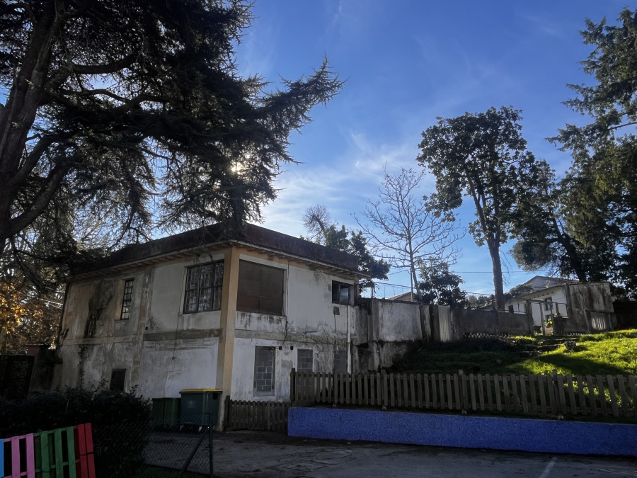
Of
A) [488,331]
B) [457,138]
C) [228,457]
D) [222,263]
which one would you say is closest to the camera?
[228,457]

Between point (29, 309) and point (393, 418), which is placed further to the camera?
point (29, 309)

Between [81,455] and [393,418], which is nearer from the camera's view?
[81,455]

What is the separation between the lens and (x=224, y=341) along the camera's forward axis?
532 inches

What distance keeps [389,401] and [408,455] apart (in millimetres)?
1987

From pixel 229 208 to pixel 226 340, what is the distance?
4.47 meters

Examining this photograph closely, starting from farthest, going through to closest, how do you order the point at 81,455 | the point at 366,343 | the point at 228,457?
the point at 366,343 > the point at 228,457 > the point at 81,455

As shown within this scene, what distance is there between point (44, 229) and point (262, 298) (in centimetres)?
779

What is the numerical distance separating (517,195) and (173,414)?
91.6ft

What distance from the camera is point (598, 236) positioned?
3116cm

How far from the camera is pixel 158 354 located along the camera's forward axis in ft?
51.0

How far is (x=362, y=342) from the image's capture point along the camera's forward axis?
18781 millimetres

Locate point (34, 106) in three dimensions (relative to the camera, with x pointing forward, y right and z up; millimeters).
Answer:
(11117, -7697, 3585)

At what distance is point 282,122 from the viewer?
12883 mm

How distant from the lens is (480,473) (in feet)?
22.0

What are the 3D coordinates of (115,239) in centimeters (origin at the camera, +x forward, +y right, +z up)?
(1391, -687, 0)

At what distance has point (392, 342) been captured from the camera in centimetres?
1905

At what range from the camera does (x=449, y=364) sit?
16.0 meters

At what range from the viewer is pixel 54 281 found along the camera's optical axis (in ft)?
65.7

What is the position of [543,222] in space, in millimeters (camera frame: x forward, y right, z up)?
(34344, 18802, 1362)

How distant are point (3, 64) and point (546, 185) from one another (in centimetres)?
3612

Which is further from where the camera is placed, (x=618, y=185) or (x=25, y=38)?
(x=618, y=185)

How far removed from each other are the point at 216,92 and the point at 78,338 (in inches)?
573
